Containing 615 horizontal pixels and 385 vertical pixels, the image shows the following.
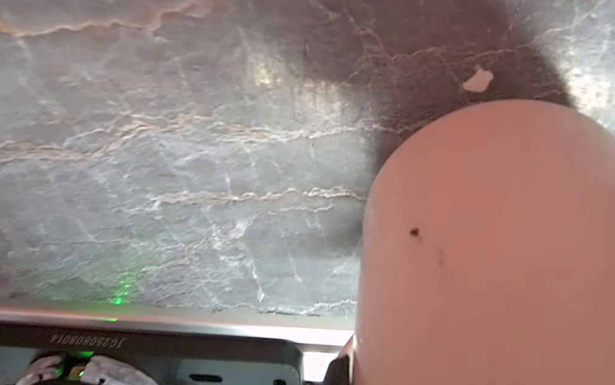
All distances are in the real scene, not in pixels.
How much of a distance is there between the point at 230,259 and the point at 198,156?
0.048 meters

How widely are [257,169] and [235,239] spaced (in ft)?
0.114

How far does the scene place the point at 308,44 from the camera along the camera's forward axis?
0.121 m

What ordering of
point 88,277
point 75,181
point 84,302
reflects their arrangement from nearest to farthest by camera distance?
point 75,181
point 88,277
point 84,302

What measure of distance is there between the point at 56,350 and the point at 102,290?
1.55 inches

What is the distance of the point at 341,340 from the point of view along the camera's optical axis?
7.90 inches

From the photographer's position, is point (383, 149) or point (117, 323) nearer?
point (383, 149)

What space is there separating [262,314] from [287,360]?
0.081 ft

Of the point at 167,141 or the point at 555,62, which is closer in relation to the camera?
the point at 555,62

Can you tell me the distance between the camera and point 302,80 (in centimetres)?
12.8

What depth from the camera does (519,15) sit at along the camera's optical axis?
0.106 meters

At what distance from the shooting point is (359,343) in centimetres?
8.9

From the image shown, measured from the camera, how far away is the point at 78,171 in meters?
0.163

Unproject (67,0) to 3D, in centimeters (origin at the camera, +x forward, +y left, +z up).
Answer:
(12.5, 6.8, 5.2)

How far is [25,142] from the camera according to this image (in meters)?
0.158

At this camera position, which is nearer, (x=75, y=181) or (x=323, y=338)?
(x=75, y=181)

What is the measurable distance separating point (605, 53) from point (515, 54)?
0.088 feet

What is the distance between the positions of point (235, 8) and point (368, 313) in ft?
0.280

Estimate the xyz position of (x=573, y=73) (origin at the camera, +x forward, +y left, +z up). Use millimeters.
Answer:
(113, -81, 34)

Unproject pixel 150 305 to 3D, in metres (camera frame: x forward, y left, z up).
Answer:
(0.204, 0.069, -0.046)

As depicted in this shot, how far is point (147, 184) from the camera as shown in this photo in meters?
0.162

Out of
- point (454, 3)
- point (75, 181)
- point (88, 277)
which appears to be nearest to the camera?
point (454, 3)

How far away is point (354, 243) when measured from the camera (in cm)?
16.6
